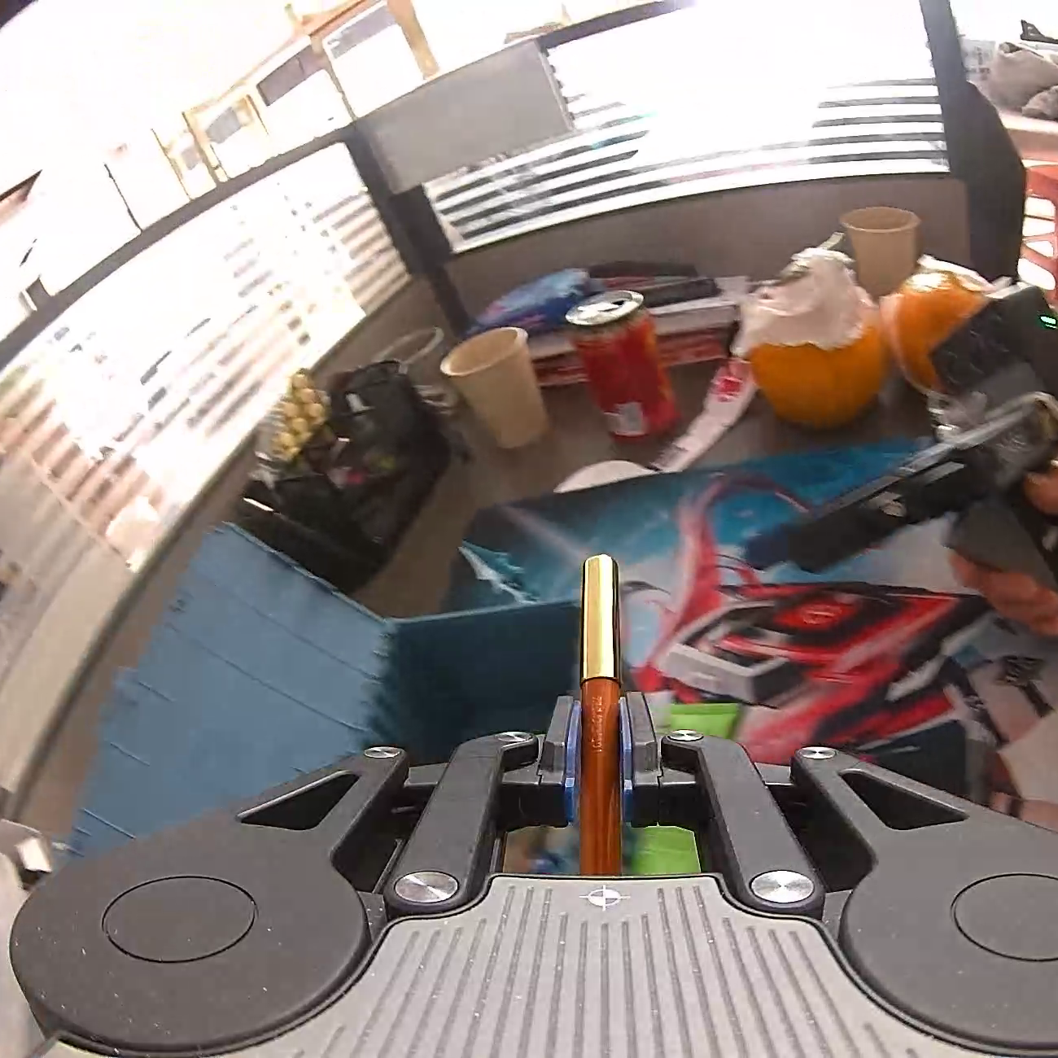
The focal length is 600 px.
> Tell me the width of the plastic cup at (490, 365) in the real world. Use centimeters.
6.4 centimeters
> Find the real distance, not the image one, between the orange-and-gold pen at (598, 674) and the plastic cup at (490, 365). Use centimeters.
39.7 centimeters
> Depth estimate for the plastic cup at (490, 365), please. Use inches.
18.4 inches
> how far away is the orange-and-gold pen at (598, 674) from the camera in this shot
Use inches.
5.1 inches
